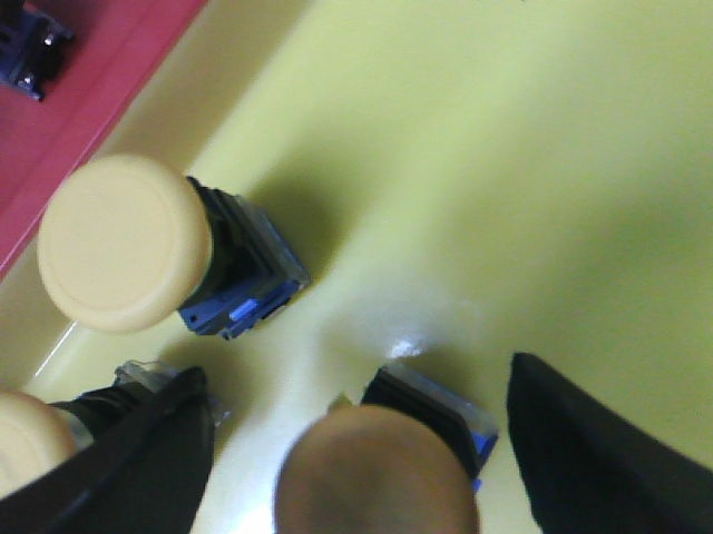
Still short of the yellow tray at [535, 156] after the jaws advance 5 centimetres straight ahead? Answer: yep
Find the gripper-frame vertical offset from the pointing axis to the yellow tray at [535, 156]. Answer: 3.9 centimetres up
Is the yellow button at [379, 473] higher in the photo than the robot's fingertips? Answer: nope
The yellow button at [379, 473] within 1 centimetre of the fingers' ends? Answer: nope
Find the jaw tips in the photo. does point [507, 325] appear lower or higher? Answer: higher
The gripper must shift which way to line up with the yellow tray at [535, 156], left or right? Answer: right
